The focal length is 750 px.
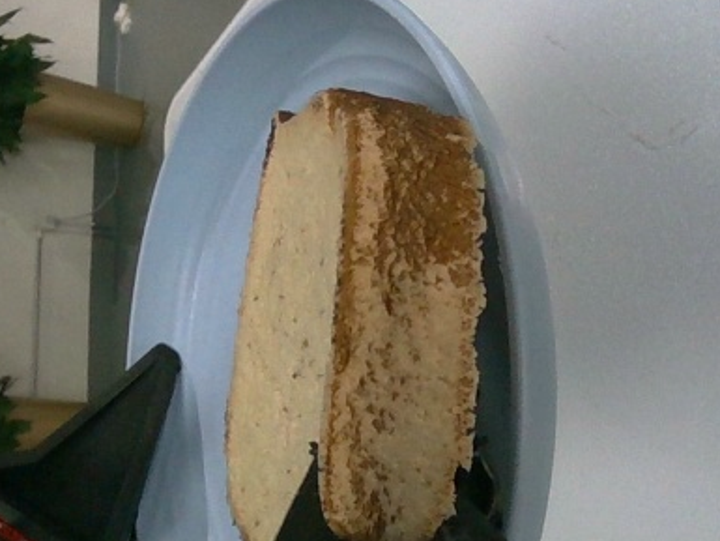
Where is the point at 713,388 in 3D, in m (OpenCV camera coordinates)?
(0.169, 0.057, 0.375)

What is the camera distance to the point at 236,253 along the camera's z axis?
0.836ft

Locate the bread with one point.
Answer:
[361,324]

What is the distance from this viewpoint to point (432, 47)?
139 mm

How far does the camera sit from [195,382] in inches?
10.55

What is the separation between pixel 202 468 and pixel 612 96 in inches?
12.55

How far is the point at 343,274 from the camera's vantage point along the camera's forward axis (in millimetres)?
86

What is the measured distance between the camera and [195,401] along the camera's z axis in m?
0.27

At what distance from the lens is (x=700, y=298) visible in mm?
385

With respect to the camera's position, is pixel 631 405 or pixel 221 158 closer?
pixel 221 158

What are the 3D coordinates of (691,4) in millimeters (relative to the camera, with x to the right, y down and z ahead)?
(171, -138, 411)

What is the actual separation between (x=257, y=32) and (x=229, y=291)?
9.1cm

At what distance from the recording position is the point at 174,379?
271 millimetres

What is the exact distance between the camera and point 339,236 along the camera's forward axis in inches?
3.85

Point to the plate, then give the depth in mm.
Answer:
(195, 266), 268 mm

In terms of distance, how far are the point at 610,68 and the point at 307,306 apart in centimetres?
38.5

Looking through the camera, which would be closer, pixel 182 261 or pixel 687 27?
pixel 182 261

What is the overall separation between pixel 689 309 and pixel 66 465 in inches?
11.97

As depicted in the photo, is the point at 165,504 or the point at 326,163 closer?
the point at 326,163
